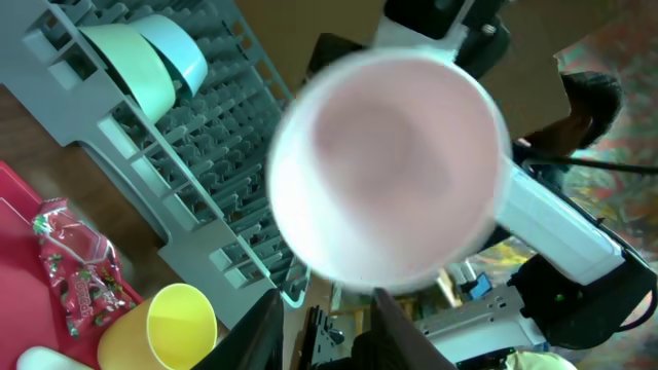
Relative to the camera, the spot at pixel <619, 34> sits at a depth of 191.8 centimetres.
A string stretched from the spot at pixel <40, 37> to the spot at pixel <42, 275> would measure 22.6 centimetres.
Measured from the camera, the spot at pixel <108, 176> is 38.5 centimetres away.
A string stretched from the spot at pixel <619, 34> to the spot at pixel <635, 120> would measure 54.9 centimetres.
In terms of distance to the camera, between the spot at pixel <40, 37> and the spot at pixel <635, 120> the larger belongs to the spot at pixel <635, 120>.
